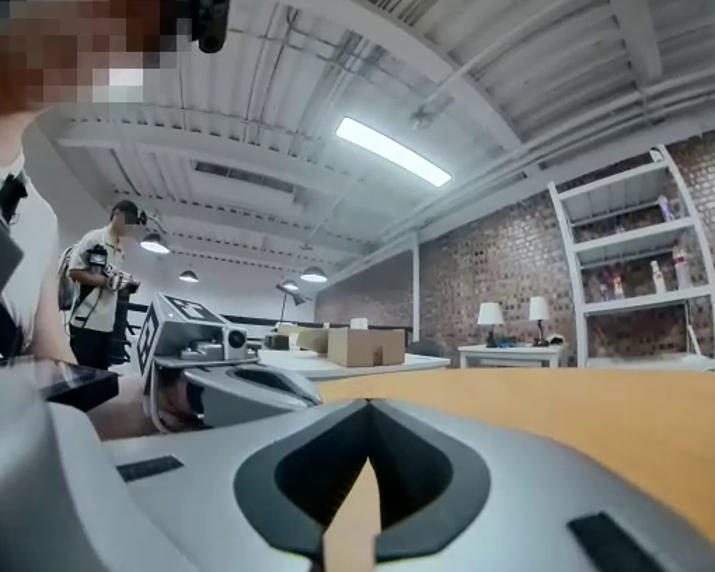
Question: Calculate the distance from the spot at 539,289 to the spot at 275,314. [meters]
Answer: 5.15 metres.

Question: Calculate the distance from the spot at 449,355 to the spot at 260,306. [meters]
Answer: 4.34 metres.

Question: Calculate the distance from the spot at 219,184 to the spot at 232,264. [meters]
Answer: 3.01 metres.

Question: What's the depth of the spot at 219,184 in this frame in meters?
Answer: 2.18 metres.

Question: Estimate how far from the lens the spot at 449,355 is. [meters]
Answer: 2.44 metres.

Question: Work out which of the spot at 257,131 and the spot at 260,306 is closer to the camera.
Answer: The spot at 257,131.

